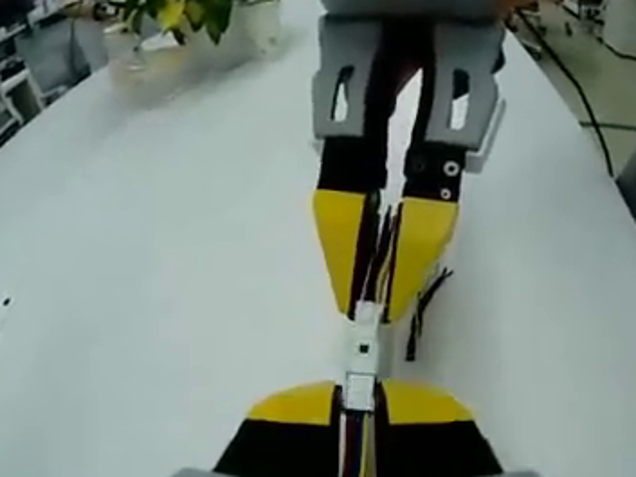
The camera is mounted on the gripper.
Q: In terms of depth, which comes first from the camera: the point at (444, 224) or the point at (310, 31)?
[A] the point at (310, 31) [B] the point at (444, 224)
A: B
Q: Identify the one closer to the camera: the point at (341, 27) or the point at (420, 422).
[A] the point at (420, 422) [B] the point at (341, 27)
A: A
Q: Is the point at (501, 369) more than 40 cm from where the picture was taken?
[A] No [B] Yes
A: A
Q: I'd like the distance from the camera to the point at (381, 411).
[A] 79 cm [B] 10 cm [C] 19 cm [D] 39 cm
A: B
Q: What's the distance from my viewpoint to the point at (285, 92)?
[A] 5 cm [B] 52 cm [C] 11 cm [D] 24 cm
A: B
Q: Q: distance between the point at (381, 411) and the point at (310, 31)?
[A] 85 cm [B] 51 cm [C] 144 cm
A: A
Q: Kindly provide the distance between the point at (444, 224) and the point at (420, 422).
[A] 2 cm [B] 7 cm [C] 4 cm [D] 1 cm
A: B
